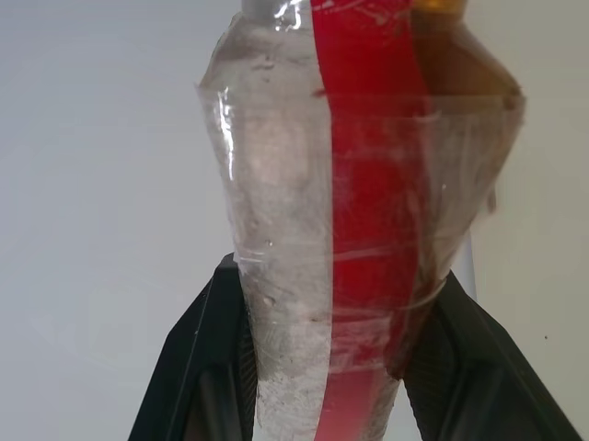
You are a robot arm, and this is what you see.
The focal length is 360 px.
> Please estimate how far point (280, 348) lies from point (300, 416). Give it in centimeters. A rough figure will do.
roughly 2 cm
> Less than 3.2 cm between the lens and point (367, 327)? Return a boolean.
False
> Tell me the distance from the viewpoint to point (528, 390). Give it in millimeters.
Approximately 61 mm.
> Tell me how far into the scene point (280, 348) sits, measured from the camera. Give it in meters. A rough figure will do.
That's 0.07 m.
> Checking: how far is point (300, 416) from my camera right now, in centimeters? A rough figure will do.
Maybe 8 cm.
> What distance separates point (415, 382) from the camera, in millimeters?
About 73 mm.
